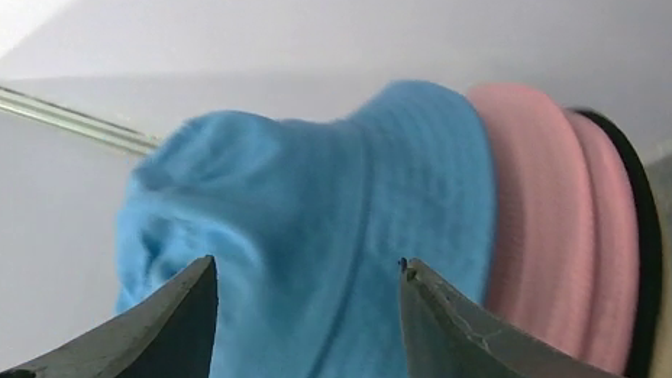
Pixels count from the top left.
One person says the blue hat near x=306, y=210 is left of the pink hat near x=564, y=283 in the camera view; another says right. Which word did the correct person use: right or left?
Options: right | left
left
If a pointer landed on the pink hat near x=564, y=283 when it was meant for the blue hat near x=306, y=210, which direction would correct it, left or right?
Options: left | right
left
If the robot collected items in top-down order as shown in the photo, which of the blue hat near x=306, y=210 or the pink hat near x=564, y=283 would be collected earlier?
Options: the blue hat | the pink hat
the blue hat
